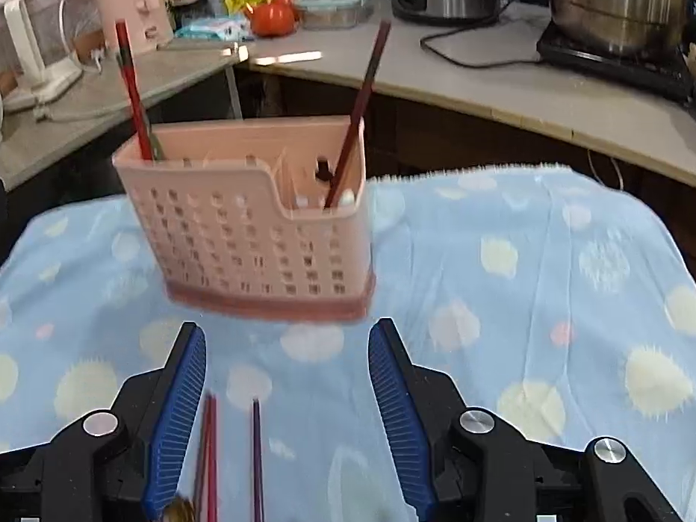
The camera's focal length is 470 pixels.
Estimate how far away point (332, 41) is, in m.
0.85
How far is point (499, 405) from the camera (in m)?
0.28
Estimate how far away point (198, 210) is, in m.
0.34
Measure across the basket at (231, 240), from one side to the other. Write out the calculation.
True span ≈ 16.1 cm
Edge pixels: (237, 121), (248, 317)
Apparent span = √((248 − 237)² + (317 − 121)²) = 196 px
